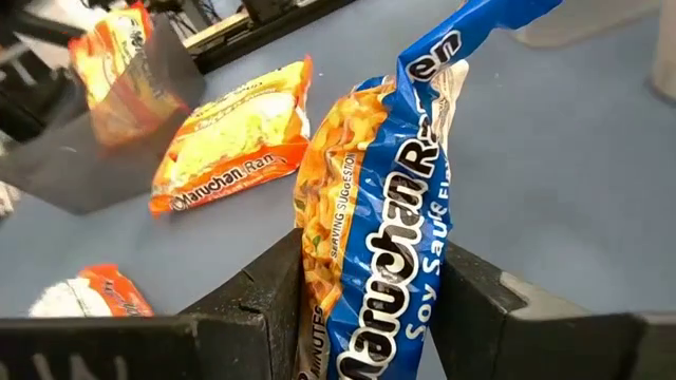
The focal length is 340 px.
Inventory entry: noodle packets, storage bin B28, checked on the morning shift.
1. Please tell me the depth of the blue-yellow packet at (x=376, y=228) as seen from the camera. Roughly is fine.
0.08 m
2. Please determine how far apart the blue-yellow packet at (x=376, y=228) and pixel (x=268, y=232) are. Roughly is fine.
0.14 m
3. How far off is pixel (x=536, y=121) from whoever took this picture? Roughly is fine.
0.19 m
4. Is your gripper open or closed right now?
Closed around a packet.
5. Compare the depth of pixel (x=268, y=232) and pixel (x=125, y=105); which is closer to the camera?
pixel (x=268, y=232)
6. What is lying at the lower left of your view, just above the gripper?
It is a partly visible orange and white packet.
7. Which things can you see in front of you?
I can see a blue Maruchan ramen packet, several orange packets, a dark gray bin-like container and a gray-blue surface.
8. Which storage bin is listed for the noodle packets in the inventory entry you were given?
Bin B28.
